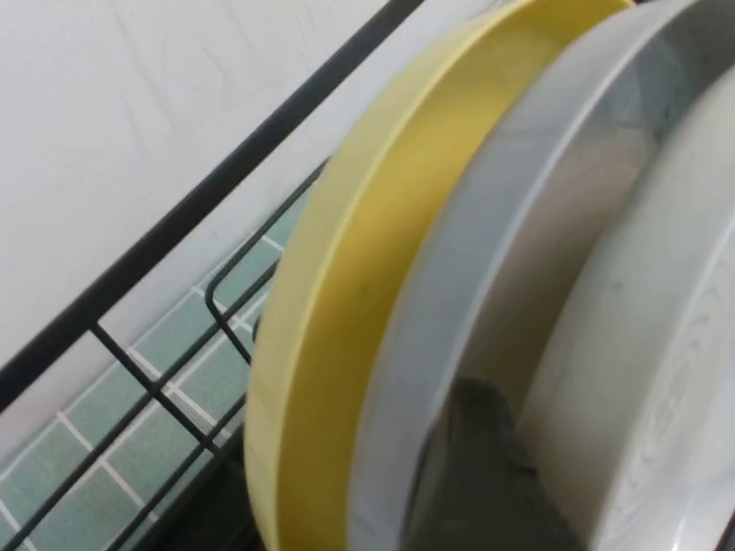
Depth reading at the point at [481, 426]? 3.7 in
Estimate the camera's range to the point at [486, 518]. 2.8 in
So how far is the point at [455, 493] from the point at [548, 501]? 0.4 in
How far off is the point at [525, 484] from whoever took this picture? 3.1 in
